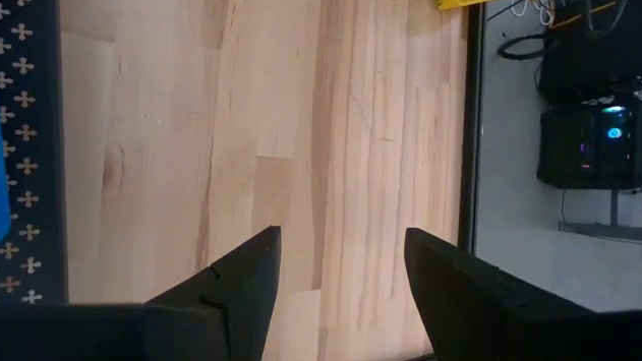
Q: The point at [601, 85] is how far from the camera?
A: 6.4ft
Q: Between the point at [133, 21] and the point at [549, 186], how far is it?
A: 8.6ft
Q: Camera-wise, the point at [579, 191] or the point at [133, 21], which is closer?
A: the point at [133, 21]
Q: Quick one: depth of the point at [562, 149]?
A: 7.0ft
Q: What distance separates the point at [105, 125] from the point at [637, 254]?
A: 13.5ft
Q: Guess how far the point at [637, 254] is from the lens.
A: 9.7ft
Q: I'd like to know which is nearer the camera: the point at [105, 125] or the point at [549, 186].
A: the point at [105, 125]
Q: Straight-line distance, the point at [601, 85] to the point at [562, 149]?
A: 1.4ft
